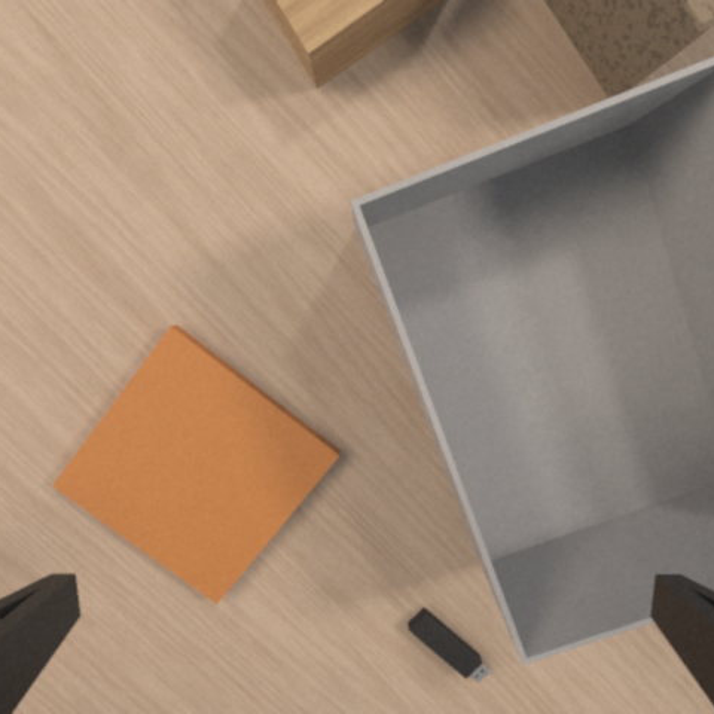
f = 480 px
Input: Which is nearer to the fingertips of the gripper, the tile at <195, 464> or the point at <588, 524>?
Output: The tile at <195, 464>
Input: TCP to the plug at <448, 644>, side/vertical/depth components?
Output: Right by 3.8cm / down by 11.5cm / forward by 12.0cm
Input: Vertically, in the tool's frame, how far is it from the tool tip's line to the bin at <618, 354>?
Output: Up by 1.7cm
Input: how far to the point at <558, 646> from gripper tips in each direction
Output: Right by 6.4cm / down by 7.0cm / forward by 6.9cm
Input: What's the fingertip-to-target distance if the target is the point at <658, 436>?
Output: 17.9cm
